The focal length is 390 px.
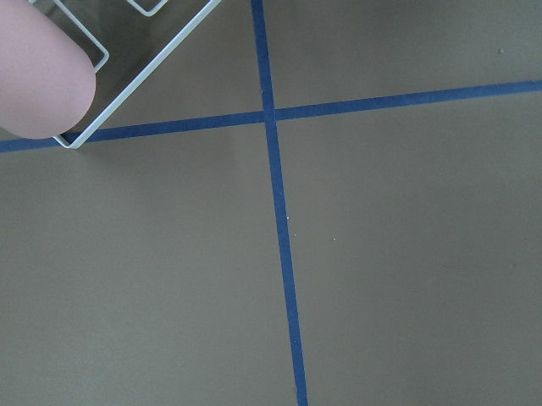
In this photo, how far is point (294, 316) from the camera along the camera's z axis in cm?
36.5

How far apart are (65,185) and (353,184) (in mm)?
257

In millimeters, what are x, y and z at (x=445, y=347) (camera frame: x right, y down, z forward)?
(164, 135, 370)

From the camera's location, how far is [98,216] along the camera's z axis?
352 mm

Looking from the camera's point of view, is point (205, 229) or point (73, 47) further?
point (205, 229)

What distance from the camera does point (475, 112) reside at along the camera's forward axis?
13.73 inches

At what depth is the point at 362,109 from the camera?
347 millimetres

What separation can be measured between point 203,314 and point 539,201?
32.5cm

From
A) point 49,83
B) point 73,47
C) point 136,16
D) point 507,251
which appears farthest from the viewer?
point 507,251

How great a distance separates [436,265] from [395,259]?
0.04 meters

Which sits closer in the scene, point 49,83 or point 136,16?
point 49,83

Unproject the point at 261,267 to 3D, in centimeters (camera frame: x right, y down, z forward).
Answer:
(-0.9, 5.8, 36.0)

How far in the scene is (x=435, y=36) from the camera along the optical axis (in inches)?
13.44

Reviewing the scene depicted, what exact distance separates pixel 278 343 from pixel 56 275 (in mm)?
213

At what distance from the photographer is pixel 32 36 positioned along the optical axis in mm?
225

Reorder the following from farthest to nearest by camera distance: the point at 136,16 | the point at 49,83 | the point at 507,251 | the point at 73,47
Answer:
the point at 507,251, the point at 136,16, the point at 73,47, the point at 49,83

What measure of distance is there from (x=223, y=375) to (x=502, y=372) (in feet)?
0.87

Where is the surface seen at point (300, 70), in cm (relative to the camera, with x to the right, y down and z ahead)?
(2.5, -11.7, 34.3)

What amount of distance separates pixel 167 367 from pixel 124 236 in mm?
130

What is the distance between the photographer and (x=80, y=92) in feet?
0.88

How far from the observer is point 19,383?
367 millimetres

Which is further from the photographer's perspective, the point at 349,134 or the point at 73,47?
the point at 349,134

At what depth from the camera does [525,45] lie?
34.3 cm
